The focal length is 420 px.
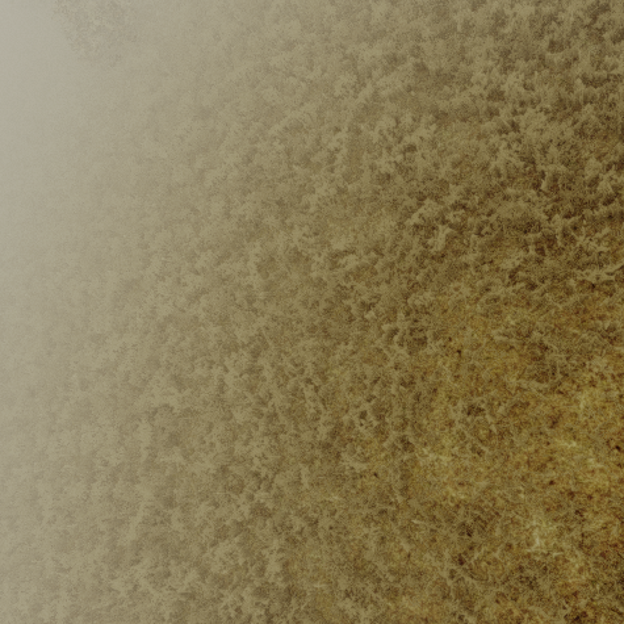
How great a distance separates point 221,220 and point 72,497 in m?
7.74

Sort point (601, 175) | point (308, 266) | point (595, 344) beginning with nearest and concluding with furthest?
point (595, 344)
point (601, 175)
point (308, 266)

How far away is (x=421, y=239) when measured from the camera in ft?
26.0

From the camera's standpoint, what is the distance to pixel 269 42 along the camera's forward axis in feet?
39.6

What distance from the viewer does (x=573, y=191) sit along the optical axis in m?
6.17

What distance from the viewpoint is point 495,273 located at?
22.7 ft

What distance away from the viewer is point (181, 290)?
10830mm

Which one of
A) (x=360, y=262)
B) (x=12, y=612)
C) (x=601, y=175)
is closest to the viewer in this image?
(x=601, y=175)

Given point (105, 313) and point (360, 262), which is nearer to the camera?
point (360, 262)

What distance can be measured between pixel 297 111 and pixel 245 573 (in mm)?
10193

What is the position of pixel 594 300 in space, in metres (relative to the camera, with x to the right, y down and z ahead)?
(4.23, -0.17, 6.11)

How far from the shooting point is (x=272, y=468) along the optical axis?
26.1 feet

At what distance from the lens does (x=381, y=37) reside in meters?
10.2

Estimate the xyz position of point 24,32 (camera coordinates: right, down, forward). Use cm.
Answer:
(-1606, -1567, 2440)

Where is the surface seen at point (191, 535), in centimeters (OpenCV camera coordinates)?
(-242, 452, 857)

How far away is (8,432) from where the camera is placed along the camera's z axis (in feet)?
43.3

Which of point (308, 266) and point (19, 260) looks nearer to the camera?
point (308, 266)

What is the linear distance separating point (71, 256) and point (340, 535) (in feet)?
39.8

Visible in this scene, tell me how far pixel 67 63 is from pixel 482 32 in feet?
62.6

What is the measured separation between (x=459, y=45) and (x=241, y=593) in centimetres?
1103

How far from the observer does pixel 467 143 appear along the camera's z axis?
26.1 ft

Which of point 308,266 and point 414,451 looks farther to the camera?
point 308,266

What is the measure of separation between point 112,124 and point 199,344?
10.3 metres
